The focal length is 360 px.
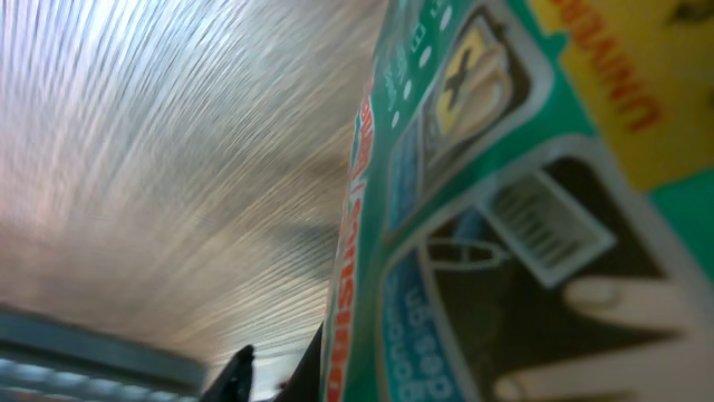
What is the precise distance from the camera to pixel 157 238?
239 millimetres

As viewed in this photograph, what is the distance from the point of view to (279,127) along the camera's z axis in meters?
0.16

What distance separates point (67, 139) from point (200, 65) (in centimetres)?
9.0

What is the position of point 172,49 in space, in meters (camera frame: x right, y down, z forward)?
(-0.066, -0.055, 0.132)

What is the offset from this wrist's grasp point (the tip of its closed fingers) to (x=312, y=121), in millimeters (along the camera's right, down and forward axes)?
(-17, -68, 59)

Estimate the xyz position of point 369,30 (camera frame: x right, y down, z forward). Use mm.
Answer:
(5, -57, 121)

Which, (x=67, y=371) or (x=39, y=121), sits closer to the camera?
(x=39, y=121)

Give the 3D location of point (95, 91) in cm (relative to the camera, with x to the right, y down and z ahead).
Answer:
(-10.7, -4.5, 14.9)

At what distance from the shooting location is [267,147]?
16.7 cm

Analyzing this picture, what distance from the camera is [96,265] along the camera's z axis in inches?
10.97

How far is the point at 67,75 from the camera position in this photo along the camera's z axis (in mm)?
144

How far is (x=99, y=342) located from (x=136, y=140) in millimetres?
391

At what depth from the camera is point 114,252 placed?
0.858 ft

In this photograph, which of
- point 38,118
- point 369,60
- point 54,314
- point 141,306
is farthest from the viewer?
point 54,314

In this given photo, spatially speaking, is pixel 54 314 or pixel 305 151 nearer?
pixel 305 151

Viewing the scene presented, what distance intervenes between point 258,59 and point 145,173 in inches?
3.93

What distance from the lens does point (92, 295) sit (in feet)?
1.08

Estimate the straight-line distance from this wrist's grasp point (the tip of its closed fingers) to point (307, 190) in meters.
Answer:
0.11

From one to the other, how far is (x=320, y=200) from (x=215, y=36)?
3.75 inches

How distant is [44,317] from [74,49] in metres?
0.40

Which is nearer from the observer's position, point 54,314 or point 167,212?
point 167,212

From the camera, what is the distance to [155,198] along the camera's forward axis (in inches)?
8.06

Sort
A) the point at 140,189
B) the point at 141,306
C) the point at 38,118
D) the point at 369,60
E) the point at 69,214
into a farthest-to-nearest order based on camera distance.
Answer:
the point at 141,306 → the point at 69,214 → the point at 140,189 → the point at 38,118 → the point at 369,60

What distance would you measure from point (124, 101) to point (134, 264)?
0.17 meters

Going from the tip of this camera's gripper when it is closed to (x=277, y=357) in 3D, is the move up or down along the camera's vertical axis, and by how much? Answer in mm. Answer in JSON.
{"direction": "down", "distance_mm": 163}

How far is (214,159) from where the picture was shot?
17.6 centimetres
